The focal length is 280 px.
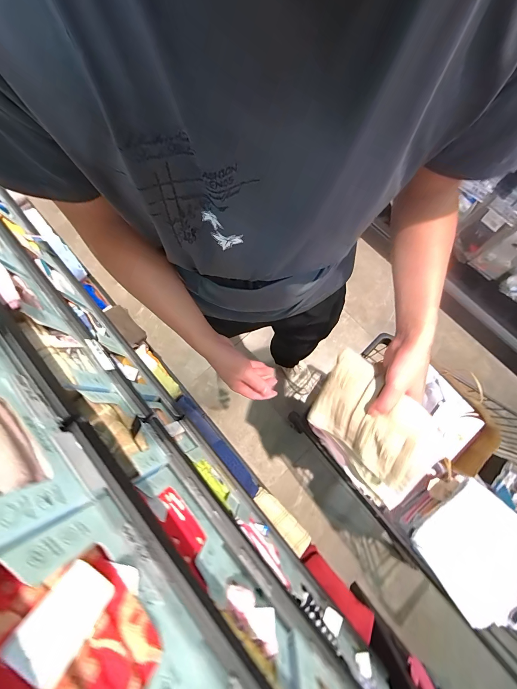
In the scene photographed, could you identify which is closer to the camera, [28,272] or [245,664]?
[245,664]

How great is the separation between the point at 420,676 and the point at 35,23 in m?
1.380

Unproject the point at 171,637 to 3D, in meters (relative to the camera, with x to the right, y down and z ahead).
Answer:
(-0.089, 0.301, 0.290)

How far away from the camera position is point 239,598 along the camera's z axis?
47.8 cm

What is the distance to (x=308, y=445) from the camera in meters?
1.280

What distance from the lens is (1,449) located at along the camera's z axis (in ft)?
0.952

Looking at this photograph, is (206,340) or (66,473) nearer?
(66,473)

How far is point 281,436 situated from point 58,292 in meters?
1.014

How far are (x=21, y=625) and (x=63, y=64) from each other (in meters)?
0.374

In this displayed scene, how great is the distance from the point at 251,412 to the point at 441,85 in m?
1.256

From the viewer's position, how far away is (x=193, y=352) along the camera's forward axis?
4.752ft

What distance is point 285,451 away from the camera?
50.49 inches

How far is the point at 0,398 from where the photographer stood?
0.334m

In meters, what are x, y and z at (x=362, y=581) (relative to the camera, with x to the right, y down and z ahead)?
(0.428, 0.979, 1.169)

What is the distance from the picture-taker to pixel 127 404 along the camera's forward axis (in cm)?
64.4

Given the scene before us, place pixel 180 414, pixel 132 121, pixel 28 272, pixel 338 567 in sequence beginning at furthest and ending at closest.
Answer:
pixel 338 567 > pixel 180 414 > pixel 28 272 > pixel 132 121

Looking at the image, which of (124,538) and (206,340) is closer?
(124,538)

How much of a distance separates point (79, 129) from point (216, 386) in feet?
4.011

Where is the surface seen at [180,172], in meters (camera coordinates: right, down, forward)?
(-0.062, -0.137, 0.225)

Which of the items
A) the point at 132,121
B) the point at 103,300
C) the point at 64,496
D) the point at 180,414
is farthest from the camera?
the point at 103,300

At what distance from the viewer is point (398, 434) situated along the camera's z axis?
38.4 centimetres

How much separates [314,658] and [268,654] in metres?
0.115

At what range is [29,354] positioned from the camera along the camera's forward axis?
0.435 meters
